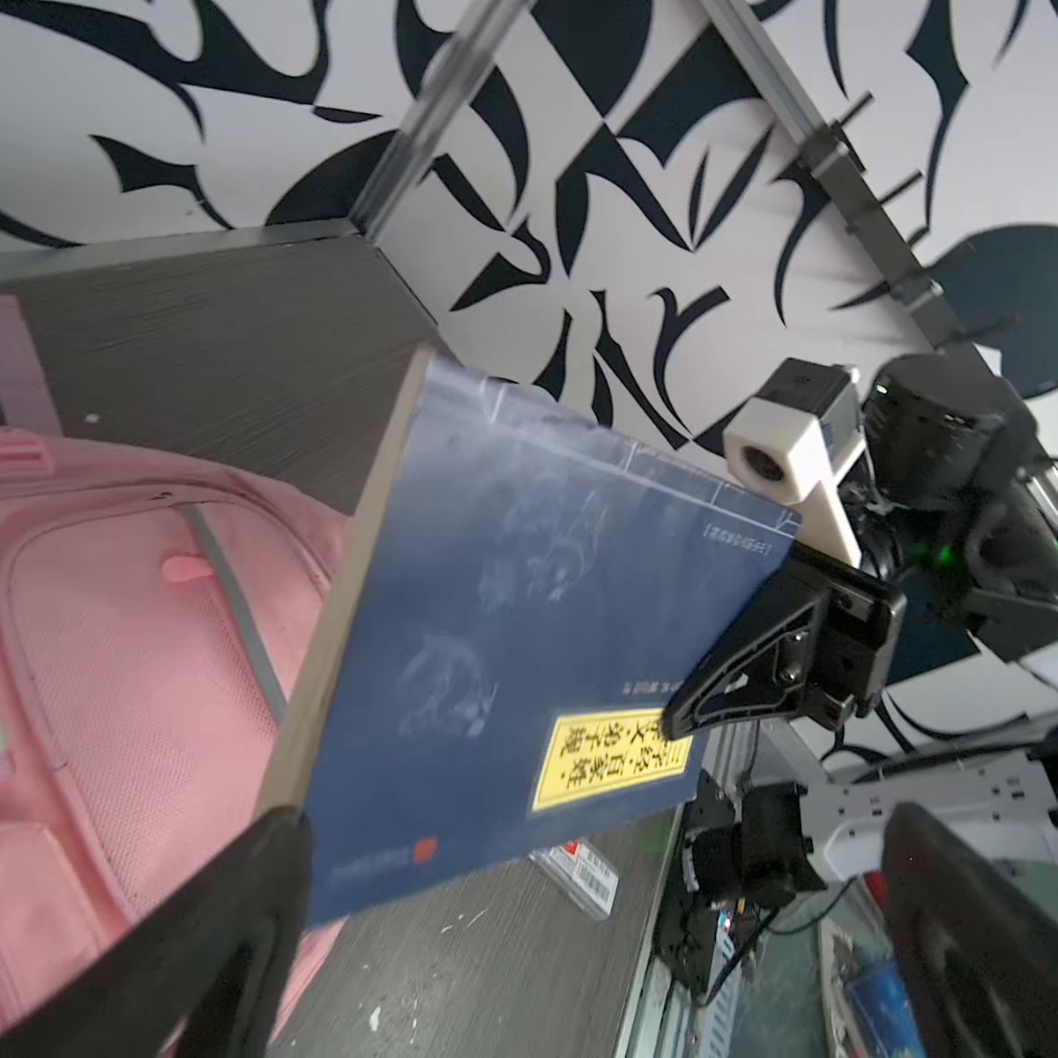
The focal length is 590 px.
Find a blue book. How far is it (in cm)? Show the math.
Location: (553, 563)
Endpoints: (436, 884), (609, 431)
Apparent size = sqrt((609 - 436)^2 + (884 - 431)^2) = 485 px
Real size ≈ 13.3 cm
Depth = focal length * real size / apparent size = 590 * 13.3 / 485 = 16.2 cm
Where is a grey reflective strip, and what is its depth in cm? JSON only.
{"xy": [189, 509], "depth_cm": 35.9}
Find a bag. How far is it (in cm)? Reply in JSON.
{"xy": [18, 619], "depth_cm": 28.7}
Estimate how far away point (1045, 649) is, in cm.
31.5
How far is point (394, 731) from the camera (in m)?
0.151
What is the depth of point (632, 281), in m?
0.704
